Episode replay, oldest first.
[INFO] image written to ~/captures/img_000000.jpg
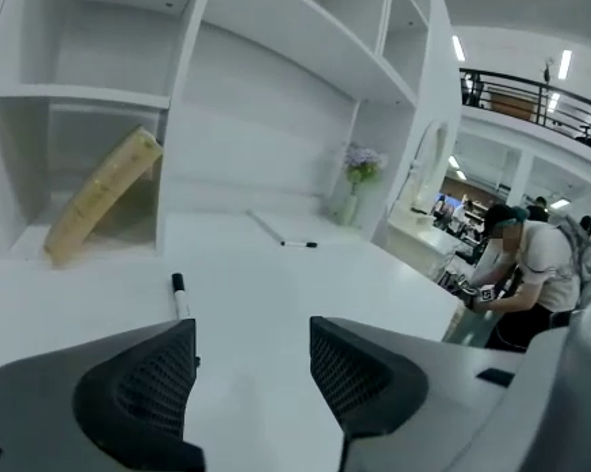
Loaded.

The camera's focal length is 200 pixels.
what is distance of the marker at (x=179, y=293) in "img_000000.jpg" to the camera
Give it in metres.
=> 0.257 metres
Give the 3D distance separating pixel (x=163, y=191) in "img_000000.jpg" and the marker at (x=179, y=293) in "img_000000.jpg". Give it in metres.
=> 0.163 metres
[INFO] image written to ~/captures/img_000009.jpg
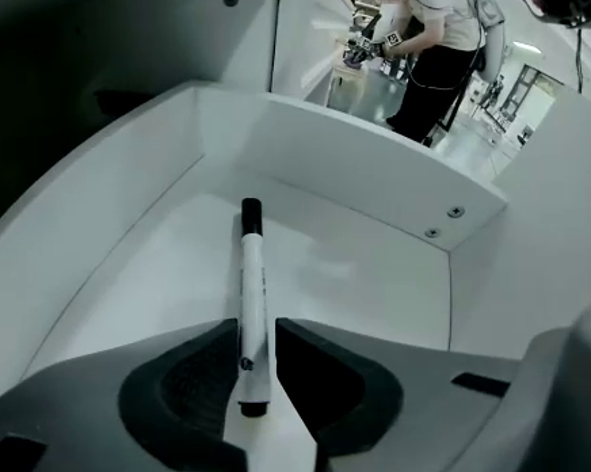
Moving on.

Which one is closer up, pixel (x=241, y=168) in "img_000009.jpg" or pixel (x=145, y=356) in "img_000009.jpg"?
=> pixel (x=145, y=356) in "img_000009.jpg"
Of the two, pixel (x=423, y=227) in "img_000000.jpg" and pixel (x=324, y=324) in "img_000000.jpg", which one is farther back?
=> pixel (x=423, y=227) in "img_000000.jpg"
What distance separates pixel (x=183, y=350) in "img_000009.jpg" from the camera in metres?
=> 0.063 metres
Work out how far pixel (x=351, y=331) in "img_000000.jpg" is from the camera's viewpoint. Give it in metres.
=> 0.078 metres
